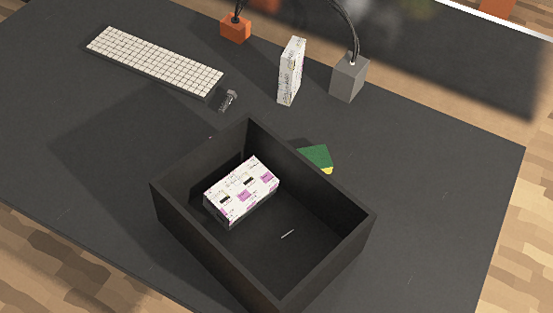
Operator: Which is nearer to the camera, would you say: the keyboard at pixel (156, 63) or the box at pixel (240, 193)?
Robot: the box
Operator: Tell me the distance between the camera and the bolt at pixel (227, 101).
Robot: 1.47 meters
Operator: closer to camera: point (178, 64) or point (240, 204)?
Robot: point (240, 204)
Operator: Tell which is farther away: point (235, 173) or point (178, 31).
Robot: point (178, 31)
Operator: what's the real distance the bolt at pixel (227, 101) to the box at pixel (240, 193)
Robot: 0.35 meters
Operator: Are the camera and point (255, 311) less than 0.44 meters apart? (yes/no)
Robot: no
